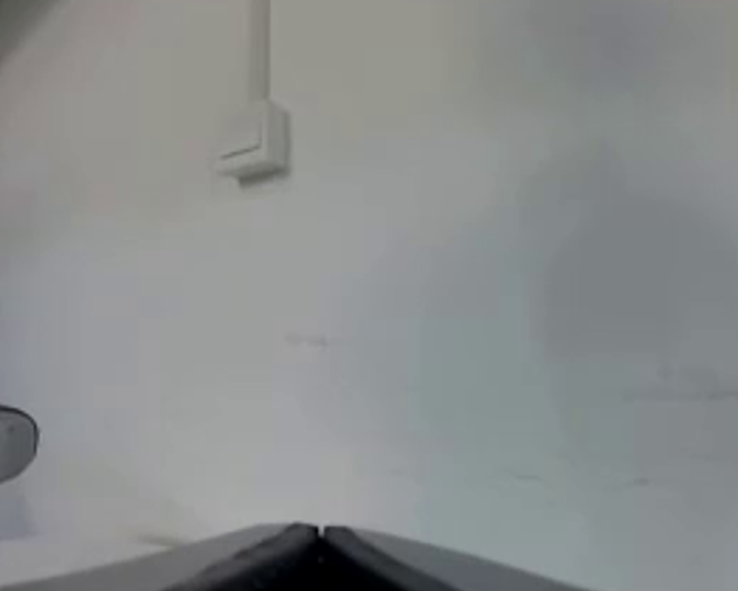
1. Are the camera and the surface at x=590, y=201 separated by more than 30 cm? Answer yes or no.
Yes
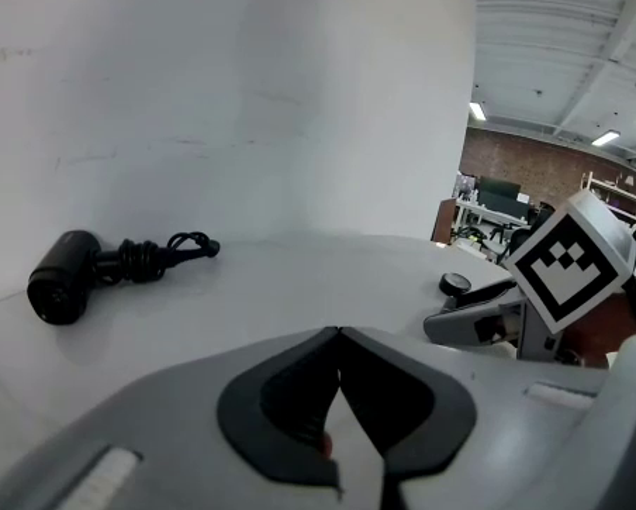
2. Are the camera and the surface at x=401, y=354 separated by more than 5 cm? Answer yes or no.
Yes
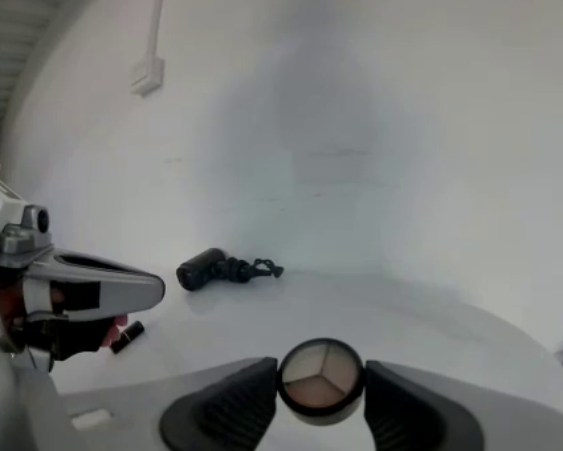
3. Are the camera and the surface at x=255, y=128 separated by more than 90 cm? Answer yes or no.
No
